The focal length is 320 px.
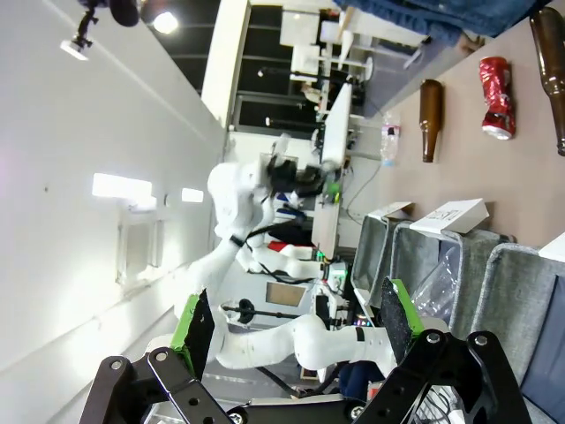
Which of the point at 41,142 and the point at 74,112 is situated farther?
the point at 74,112

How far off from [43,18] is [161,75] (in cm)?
163.7

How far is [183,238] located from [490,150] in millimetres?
3761

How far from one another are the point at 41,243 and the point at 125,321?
49.59 inches

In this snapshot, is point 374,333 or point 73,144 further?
point 73,144

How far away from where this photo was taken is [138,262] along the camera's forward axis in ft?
8.88

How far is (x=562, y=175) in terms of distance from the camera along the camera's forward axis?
29.1cm

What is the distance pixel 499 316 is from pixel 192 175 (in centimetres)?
401.4

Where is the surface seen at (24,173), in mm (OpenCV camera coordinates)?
(-1332, -222, 1233)

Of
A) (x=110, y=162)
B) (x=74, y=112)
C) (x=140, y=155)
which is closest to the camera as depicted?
(x=74, y=112)

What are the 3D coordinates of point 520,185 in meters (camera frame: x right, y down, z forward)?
(0.340, -0.047, 0.379)

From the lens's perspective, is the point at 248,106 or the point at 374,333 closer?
the point at 374,333

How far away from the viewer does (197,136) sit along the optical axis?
12.976 ft

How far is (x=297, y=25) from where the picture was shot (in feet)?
12.85

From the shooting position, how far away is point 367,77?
4.45 m

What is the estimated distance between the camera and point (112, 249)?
2.24 metres

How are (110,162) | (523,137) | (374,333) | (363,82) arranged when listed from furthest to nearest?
(363,82) → (110,162) → (374,333) → (523,137)

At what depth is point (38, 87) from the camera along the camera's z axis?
121.0cm

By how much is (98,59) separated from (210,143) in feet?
9.41

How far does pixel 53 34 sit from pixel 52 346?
178.8cm

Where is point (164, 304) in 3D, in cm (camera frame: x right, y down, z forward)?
(-136.2, 97.1, 332.8)

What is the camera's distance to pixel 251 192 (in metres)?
0.83

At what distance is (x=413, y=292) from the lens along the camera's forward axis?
62.2cm
